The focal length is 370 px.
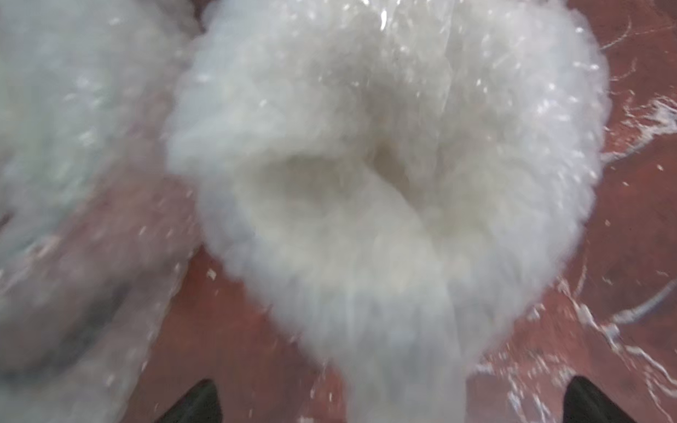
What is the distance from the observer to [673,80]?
0.165 meters

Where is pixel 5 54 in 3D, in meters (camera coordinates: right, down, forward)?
(-0.083, -0.038, 0.104)

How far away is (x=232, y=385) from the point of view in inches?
7.54

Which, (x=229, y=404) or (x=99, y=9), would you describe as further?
(x=229, y=404)

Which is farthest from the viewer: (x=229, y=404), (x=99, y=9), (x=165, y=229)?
(x=229, y=404)

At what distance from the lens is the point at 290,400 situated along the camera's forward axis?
0.187 meters

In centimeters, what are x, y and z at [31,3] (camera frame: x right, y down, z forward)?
(-7.6, -4.9, 10.1)

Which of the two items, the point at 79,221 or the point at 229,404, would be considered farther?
the point at 229,404

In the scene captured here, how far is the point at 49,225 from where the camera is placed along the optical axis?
10.7 cm

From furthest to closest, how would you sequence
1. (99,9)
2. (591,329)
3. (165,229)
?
1. (591,329)
2. (165,229)
3. (99,9)

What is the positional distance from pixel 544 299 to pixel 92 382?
18.7 centimetres

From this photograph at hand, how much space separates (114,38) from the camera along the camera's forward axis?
10.2cm

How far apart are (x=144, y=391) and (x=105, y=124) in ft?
0.467

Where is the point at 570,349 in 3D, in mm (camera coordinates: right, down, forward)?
(113, 63, 168)

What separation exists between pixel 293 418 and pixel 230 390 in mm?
33

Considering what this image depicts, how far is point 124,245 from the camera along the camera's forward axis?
0.426ft

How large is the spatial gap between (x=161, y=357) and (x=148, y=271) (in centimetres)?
5.8

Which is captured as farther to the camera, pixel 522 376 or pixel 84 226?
pixel 522 376

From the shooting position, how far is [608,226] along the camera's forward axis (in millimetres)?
167

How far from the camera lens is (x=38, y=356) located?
12.7cm

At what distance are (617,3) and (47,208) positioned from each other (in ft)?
0.835

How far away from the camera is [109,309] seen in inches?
5.90

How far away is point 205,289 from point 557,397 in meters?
0.178
